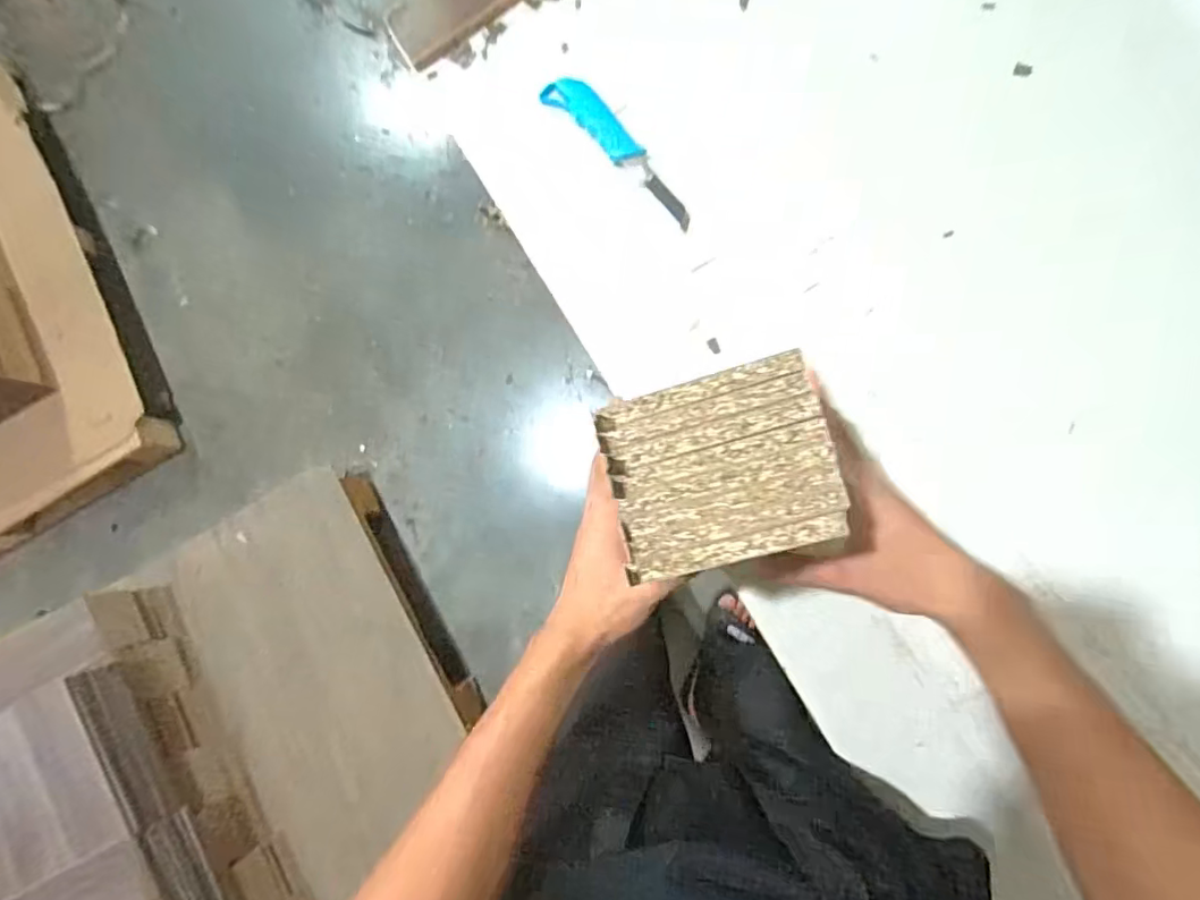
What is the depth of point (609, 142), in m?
0.65
